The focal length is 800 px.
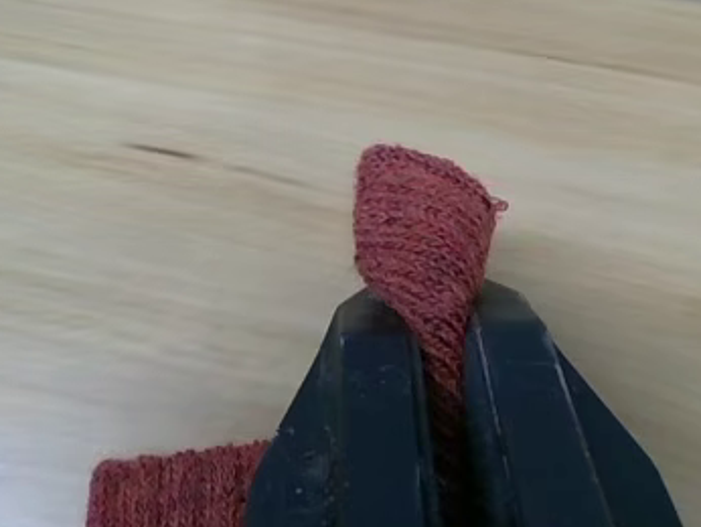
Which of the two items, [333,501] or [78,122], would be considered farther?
[78,122]

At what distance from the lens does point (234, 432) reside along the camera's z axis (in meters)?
0.105

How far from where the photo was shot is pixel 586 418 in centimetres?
7.0

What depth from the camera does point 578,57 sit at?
13.6 cm

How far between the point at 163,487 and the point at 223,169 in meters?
0.053

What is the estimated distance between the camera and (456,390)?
74 mm

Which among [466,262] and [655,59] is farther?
[655,59]

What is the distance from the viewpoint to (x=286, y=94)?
0.130 meters

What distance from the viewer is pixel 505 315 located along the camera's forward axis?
7.9 cm

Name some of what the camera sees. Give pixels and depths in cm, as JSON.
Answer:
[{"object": "sixth rust red sock", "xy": [412, 230], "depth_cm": 8.5}]

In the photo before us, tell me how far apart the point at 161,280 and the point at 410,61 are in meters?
0.057

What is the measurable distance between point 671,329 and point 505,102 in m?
0.045

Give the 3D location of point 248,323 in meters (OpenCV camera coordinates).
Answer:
(-0.014, 0.008, 0.112)

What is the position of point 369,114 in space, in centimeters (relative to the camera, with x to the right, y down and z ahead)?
(0.3, -2.5, 12.9)

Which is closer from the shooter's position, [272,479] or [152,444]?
[272,479]

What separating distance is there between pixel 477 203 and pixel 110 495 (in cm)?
5.1

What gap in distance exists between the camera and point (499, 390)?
69 mm

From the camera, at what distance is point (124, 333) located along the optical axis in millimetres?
110
